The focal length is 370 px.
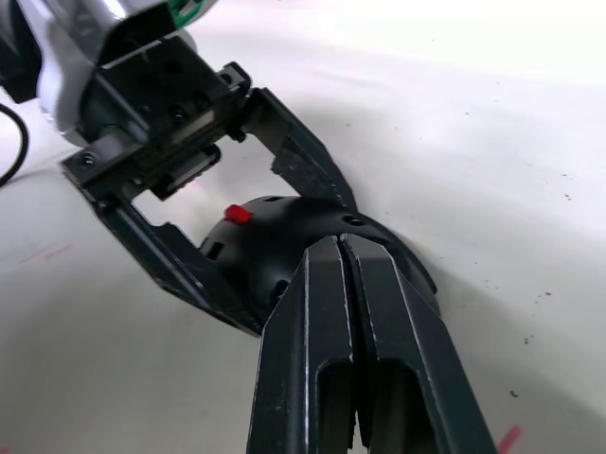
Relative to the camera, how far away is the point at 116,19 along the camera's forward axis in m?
0.110

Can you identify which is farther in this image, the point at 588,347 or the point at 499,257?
the point at 499,257

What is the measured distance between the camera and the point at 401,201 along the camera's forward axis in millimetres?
177

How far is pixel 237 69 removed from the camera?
0.152m

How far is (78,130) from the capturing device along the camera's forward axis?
140 mm

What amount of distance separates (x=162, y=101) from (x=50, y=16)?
0.038 m

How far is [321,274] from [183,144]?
0.099 m

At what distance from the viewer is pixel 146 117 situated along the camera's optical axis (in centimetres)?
12.5

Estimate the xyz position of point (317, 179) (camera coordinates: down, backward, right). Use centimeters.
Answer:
(-1.9, -16.2, 0.7)

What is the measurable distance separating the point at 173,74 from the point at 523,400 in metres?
0.158

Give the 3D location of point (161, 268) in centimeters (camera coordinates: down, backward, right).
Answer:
(1.5, -12.5, -4.7)

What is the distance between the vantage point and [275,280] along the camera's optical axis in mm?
128

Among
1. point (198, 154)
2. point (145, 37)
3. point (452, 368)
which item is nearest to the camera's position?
point (452, 368)

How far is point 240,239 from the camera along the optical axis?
14.5 cm

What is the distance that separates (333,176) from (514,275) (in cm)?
8.1

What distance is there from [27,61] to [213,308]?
11.4 centimetres

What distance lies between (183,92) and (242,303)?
3.11 inches

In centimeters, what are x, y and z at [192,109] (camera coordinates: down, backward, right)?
(-4.2, -13.4, -4.0)

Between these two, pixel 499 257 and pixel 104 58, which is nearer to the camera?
pixel 104 58

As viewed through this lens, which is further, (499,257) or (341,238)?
(499,257)

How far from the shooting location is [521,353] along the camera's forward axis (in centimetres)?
11.8

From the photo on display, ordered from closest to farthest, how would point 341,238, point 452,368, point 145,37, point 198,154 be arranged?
point 452,368 → point 341,238 → point 145,37 → point 198,154

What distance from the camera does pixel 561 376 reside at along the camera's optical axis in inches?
4.33
